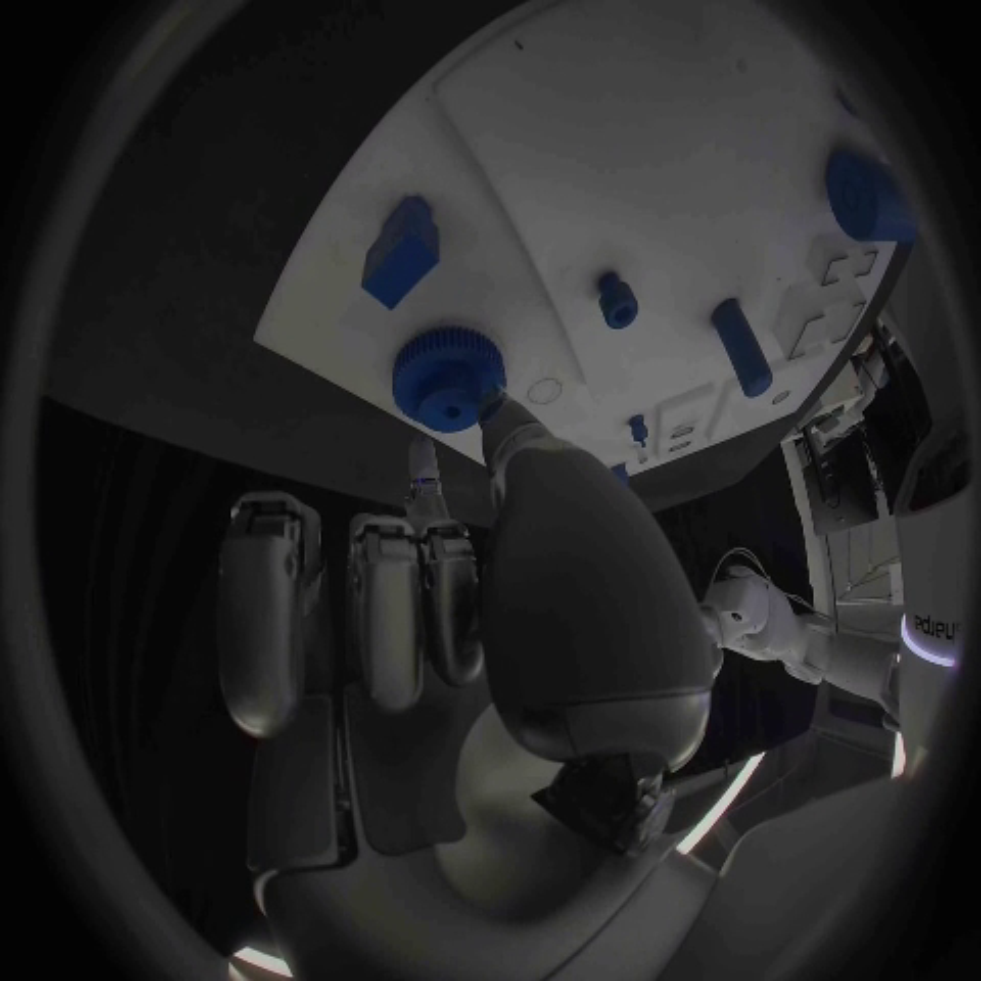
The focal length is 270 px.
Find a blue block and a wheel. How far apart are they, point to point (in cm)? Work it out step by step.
Blue block: at (399, 250), depth ≈ 6.0 cm
Wheel: at (446, 377), depth ≈ 12.2 cm
Offset across the image ≈ 1.0 cm
Depth offset = 12.2 - 6.0 = 6.2 cm
Total distance = sqrt(offset across the image^2 + depth offset^2) = sqrt(1.0^2 + 6.2^2) = 6.3 cm
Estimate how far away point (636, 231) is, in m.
0.07
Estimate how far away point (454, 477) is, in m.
0.28
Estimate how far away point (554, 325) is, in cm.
12.3
